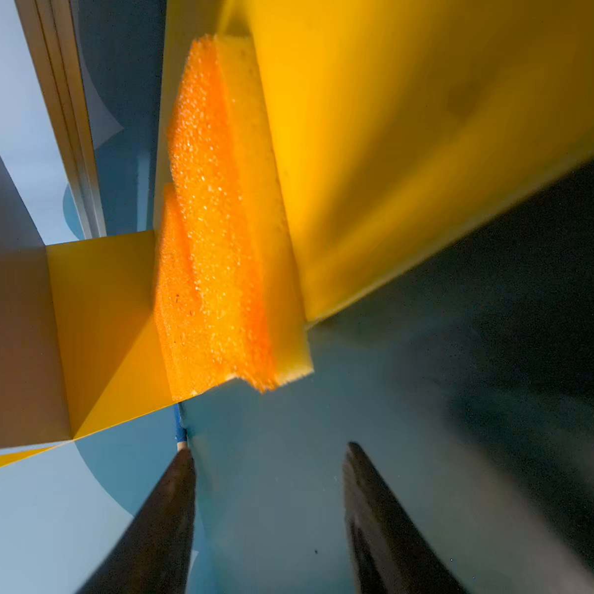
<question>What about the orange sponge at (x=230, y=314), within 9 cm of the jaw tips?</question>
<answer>yes</answer>
